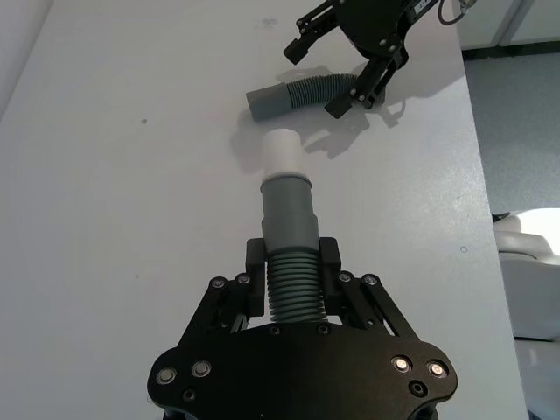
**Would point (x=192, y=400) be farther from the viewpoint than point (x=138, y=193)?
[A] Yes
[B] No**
B

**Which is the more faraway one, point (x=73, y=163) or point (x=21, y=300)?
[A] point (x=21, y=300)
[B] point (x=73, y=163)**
B

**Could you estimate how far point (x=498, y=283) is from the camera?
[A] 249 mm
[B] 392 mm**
A

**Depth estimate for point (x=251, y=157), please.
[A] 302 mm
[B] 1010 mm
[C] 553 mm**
A

